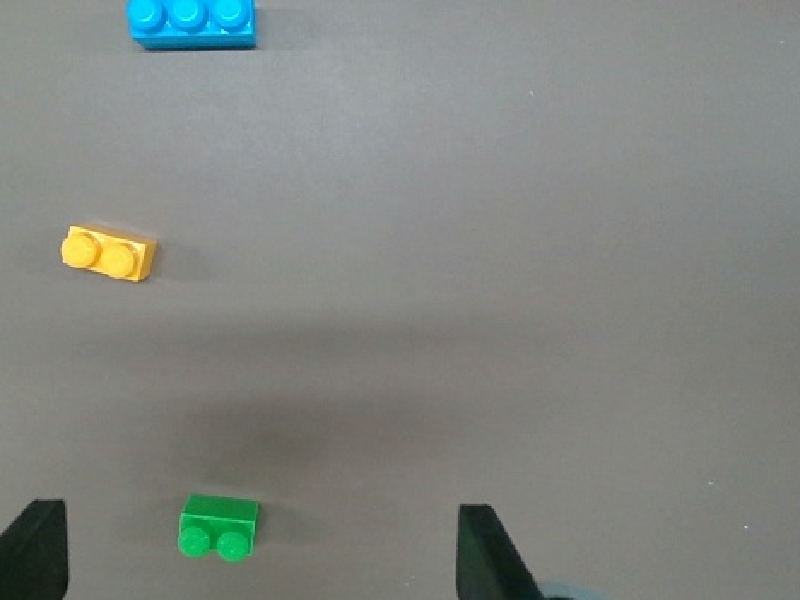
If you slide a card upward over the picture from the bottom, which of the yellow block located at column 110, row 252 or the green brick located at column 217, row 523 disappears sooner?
The green brick.
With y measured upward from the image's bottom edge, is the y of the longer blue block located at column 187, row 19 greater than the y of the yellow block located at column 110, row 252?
Yes.
